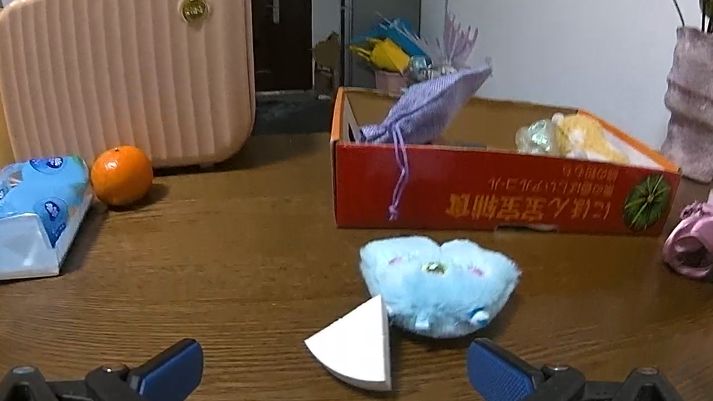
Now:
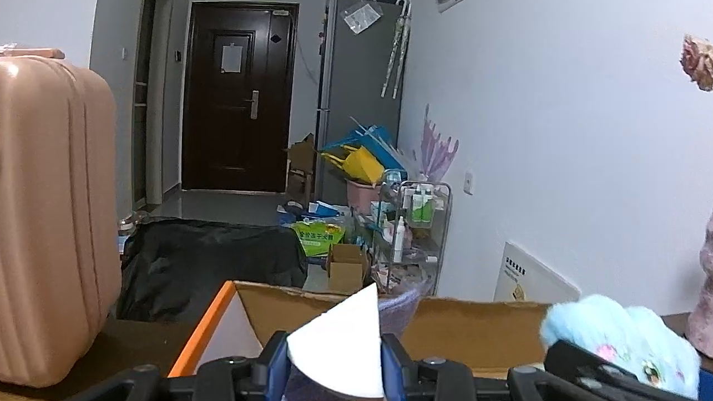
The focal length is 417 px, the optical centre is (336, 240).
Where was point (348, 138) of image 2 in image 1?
[374, 32]
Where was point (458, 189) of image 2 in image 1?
hidden
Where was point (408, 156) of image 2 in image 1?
[431, 44]
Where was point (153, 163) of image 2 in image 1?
hidden
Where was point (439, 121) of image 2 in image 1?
[459, 12]
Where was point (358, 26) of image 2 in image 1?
out of view
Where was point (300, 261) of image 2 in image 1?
hidden
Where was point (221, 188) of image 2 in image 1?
hidden
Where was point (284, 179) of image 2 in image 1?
[311, 77]
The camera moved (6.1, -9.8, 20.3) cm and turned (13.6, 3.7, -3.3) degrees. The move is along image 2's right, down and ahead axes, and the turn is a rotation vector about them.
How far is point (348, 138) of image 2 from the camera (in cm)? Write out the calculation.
In image 1: (374, 32)
Lens distortion: too large to triangulate
Depth by eye ≈ 257.7 cm
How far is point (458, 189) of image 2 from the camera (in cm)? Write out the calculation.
In image 1: hidden, so can't triangulate
Depth by eye ≈ 179.3 cm
